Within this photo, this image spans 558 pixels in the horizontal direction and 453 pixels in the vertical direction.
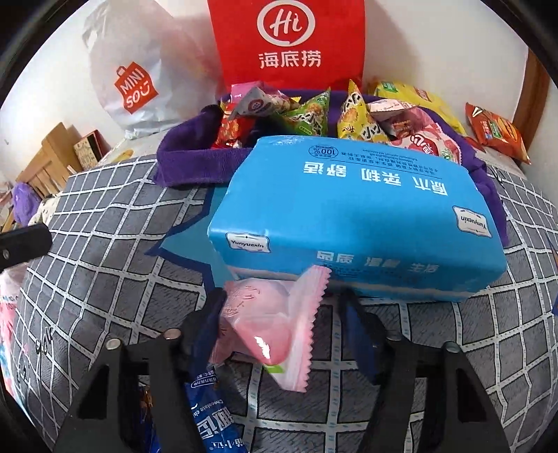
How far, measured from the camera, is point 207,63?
271 mm

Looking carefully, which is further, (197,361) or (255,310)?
(255,310)

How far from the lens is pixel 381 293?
10.9 cm

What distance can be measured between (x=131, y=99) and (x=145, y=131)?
77 mm

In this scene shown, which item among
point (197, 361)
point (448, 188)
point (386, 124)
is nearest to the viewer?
point (197, 361)

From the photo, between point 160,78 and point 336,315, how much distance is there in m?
0.40

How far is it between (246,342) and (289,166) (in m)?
0.09

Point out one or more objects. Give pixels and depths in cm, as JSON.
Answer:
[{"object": "blue tissue pack", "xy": [352, 216], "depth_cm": 8.5}, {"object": "pink snack packet", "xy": [268, 323], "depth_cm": 8.4}]

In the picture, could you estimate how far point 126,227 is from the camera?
0.17m

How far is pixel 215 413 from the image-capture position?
0.245 ft

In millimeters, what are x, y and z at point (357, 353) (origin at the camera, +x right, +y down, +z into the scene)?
(32, 50, 78)

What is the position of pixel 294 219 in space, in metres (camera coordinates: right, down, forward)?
(0.004, -0.007, 0.088)

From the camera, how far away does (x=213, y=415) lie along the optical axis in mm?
73

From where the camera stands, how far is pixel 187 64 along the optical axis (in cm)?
24.3

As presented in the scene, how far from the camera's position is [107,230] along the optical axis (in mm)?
173

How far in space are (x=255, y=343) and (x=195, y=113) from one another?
0.39 metres

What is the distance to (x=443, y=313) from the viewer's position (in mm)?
104

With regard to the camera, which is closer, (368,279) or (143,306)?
(368,279)
